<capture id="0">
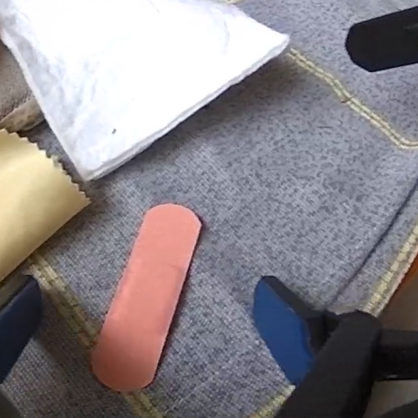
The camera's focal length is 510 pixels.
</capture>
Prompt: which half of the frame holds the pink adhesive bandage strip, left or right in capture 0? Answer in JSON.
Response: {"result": "left"}

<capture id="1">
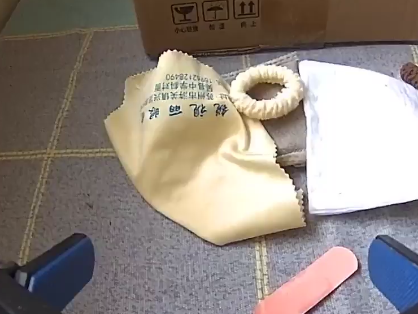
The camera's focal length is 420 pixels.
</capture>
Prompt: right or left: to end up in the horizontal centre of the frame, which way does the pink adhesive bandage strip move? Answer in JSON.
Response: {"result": "left"}

